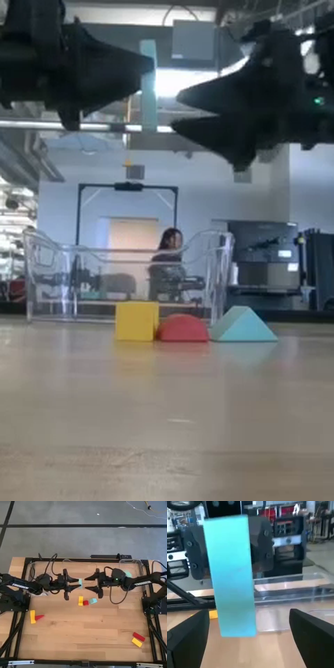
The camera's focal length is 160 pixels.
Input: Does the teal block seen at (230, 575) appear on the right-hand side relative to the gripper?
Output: nope
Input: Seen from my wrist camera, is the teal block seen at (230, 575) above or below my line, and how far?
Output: up 1.0 inches
